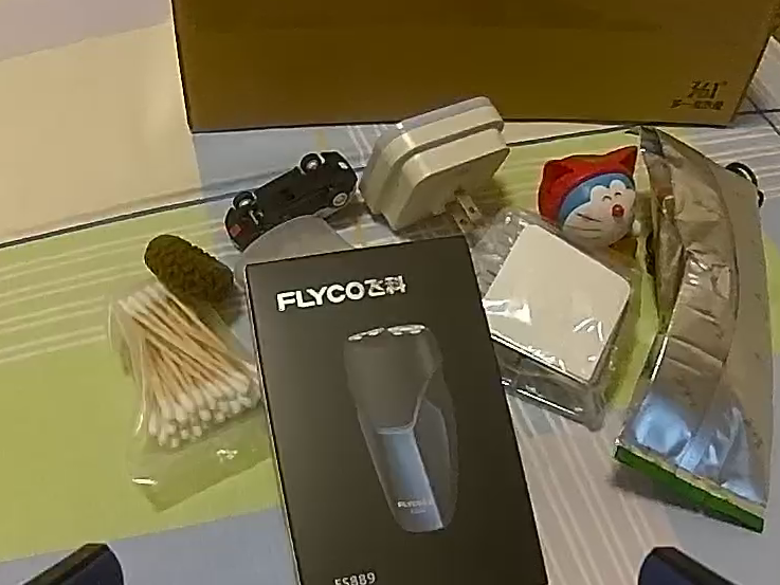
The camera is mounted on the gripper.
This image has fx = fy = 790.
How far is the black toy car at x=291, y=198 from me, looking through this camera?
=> approx. 0.375 metres
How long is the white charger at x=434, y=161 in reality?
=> approx. 0.077 metres
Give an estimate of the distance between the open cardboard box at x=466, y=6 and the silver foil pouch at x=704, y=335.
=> approx. 0.202 metres
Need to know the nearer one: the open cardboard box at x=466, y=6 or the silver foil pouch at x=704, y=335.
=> the silver foil pouch
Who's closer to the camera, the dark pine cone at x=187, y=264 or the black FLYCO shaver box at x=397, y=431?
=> the black FLYCO shaver box
